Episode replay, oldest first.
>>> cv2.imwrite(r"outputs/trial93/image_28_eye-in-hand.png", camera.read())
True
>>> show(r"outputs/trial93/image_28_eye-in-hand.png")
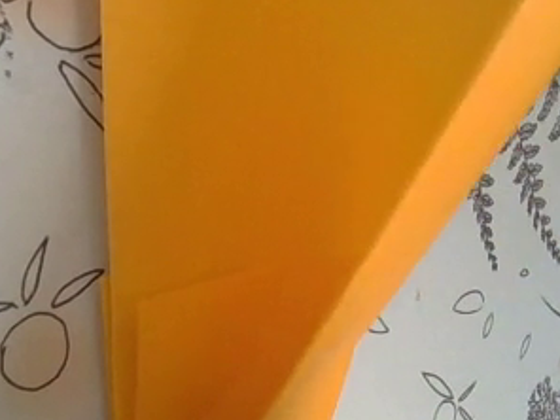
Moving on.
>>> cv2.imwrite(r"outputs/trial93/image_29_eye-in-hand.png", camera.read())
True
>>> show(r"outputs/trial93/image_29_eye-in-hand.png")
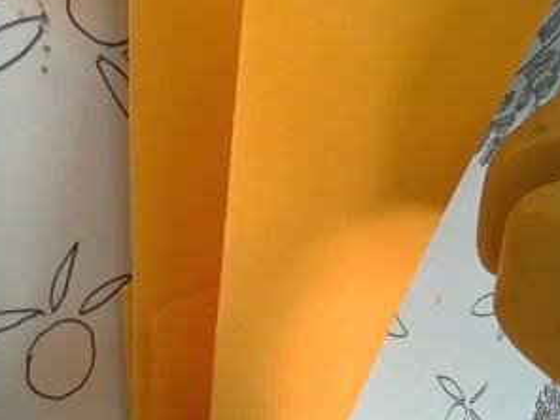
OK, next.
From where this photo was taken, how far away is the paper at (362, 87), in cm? approximately 8.5 cm
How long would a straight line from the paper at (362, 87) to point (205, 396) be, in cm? approximately 3.9 cm
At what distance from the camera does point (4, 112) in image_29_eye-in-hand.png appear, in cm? approximately 6.9 cm
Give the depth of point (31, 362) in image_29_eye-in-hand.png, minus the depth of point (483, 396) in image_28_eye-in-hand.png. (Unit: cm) -6.8 cm
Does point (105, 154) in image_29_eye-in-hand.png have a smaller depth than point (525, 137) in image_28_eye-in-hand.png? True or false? true
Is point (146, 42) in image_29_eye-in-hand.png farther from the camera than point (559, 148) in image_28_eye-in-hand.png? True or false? false
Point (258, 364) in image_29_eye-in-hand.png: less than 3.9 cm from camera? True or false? false
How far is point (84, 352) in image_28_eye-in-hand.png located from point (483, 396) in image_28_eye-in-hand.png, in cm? approximately 8.6 cm
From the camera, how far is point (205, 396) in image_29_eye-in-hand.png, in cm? approximately 8.3 cm
